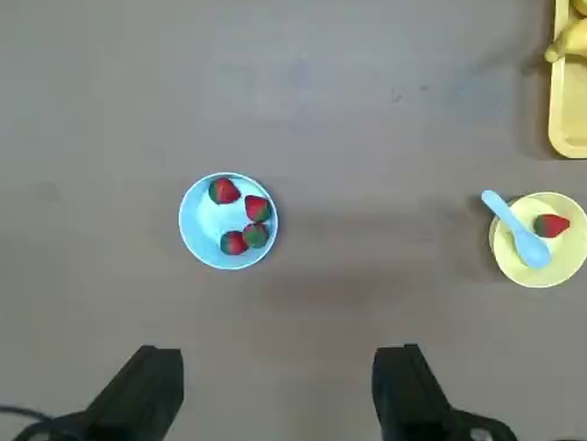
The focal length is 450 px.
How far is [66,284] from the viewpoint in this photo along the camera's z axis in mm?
620

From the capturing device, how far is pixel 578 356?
1.978 feet

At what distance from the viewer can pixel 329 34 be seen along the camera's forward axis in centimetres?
53.7

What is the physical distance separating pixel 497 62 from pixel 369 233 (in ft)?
0.866

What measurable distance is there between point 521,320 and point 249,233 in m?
0.387

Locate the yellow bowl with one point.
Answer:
(541, 238)

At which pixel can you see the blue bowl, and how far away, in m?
[228,221], 0.580 m

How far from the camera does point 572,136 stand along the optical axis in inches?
21.36

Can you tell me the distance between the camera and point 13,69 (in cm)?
56.5

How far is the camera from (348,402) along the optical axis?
2.082ft

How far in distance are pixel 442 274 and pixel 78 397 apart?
546 mm

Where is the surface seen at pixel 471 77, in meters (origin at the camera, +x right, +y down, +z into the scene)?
(0.220, -0.176, 0.539)

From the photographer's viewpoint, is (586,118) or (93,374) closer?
(586,118)

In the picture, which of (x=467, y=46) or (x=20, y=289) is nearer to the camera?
(x=467, y=46)

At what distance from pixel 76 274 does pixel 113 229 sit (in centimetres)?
8.5

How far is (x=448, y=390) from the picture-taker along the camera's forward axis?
62.3cm

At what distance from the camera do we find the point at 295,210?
1.909 ft

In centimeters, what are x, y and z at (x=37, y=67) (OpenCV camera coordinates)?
(-32.0, -19.1, 56.3)
